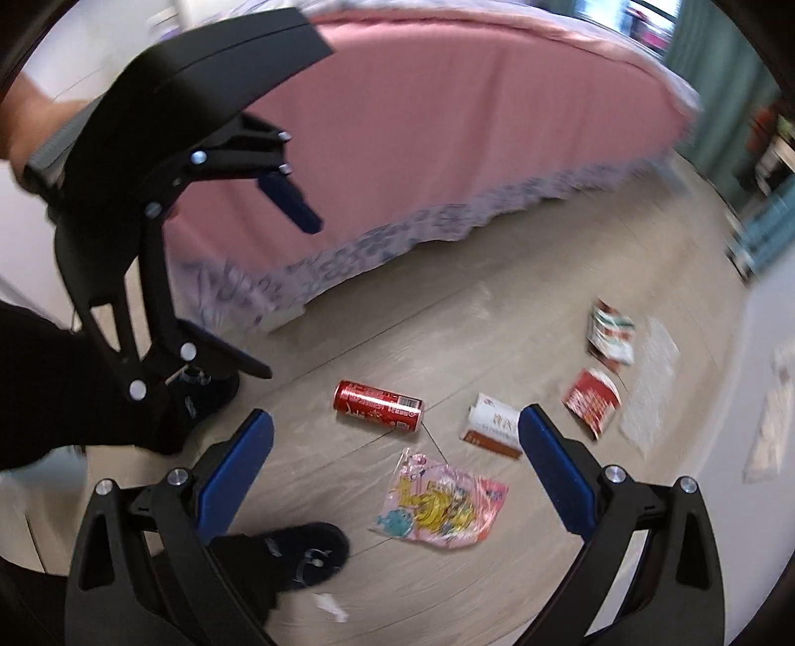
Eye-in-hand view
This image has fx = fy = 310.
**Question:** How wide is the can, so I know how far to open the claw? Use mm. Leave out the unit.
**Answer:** 53

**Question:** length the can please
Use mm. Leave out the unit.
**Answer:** 140

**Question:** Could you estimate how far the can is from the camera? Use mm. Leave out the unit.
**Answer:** 465

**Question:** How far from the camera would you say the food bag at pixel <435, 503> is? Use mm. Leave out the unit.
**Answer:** 439

